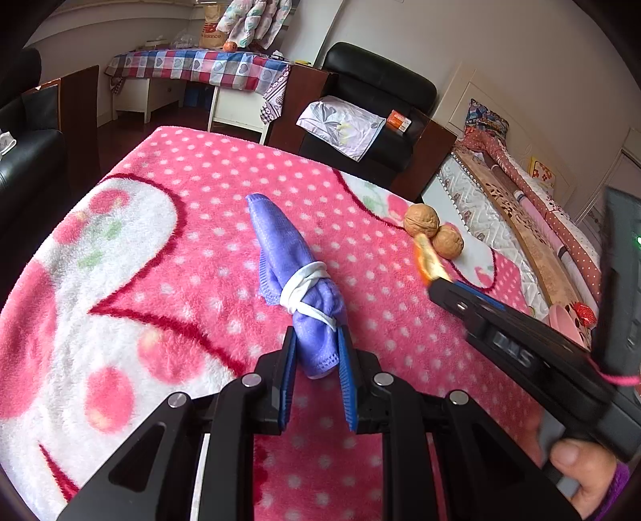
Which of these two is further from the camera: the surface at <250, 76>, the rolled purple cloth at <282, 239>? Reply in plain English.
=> Depth comparison of the surface at <250, 76> and the rolled purple cloth at <282, 239>: the farther is the surface at <250, 76>.
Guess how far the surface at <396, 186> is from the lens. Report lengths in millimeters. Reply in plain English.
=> The distance between the lens and the surface at <396, 186> is 1280 mm.
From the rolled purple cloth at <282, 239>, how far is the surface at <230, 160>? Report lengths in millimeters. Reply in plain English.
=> distance from the rolled purple cloth at <282, 239> to the surface at <230, 160> is roughly 133 mm
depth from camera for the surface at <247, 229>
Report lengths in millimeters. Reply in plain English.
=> Looking through the camera, the surface at <247, 229> is about 165 mm away.
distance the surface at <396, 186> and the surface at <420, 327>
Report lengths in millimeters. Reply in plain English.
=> From the surface at <396, 186> to the surface at <420, 327> it is 1278 mm.
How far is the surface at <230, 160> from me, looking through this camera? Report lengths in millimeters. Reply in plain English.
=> The surface at <230, 160> sits 202 mm from the camera.
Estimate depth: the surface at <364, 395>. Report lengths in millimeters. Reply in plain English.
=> The depth at the surface at <364, 395> is 74 mm.
